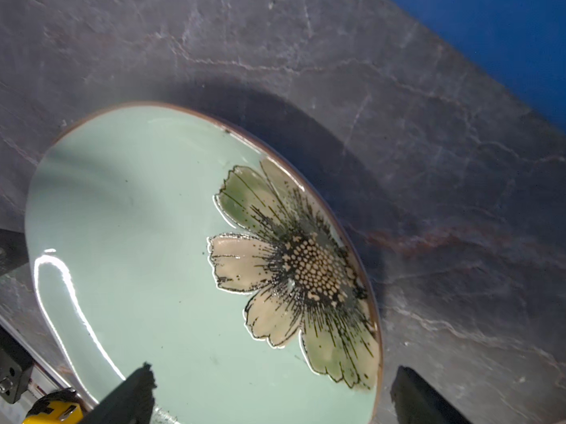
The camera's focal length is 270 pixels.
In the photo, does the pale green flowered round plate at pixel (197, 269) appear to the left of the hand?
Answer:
Yes
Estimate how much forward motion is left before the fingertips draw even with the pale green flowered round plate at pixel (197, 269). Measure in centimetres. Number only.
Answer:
5.4
